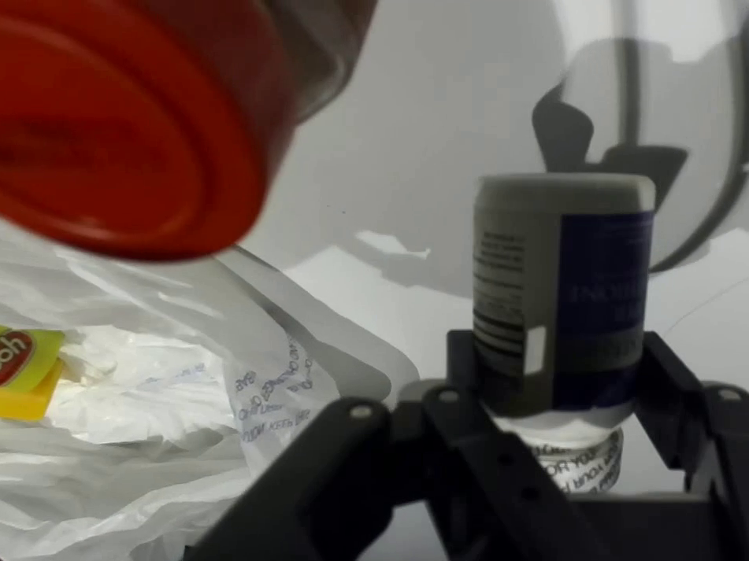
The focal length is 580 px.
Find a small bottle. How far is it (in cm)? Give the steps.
Position in the image: (563, 223)
Edges: (546, 459), (567, 174)
Apparent span = sqrt((567 - 546)^2 + (459 - 174)^2) = 286 px
Actual span: about 6.8 cm
Distance = focal length * actual span / apparent span = 580 * 6.8 / 286 = 13.8 cm
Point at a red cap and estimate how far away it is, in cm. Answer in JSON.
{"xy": [119, 107], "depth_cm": 6.2}
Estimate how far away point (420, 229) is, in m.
0.239
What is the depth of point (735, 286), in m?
0.257
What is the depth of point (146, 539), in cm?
38.0
